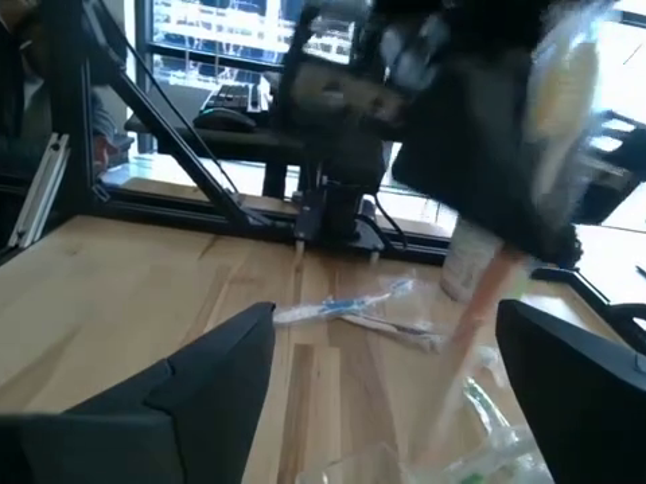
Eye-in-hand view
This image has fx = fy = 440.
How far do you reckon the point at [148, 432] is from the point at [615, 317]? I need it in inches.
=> Around 25.4 in, point to point.
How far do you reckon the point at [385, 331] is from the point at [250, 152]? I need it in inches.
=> Around 23.5 in, point to point.
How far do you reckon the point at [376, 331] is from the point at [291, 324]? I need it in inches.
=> Around 3.6 in, point to point.
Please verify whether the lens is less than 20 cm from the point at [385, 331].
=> no
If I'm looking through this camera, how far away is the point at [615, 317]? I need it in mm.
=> Maybe 546 mm.
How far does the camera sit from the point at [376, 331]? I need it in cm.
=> It's 46.8 cm away.
